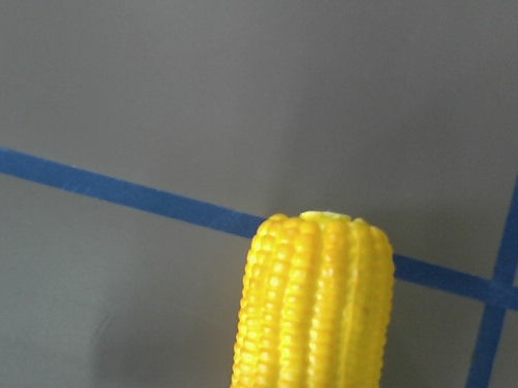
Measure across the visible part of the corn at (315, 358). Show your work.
Real size ≈ 4.8 cm
Endpoints: (234, 348), (381, 366)
Apparent size = √((381 − 234)² + (366 − 348)²) = 148 px
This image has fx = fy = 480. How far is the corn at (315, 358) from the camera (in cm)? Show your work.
Depth = focal length × real size / apparent size = 480 × 4.8 / 148 = 15.6 cm
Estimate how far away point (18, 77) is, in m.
0.187
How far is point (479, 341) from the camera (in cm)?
19.9
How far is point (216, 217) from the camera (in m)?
0.192
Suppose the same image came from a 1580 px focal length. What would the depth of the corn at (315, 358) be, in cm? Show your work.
Depth = focal length × real size / apparent size = 1580 × 4.8 / 148 = 51.2 cm
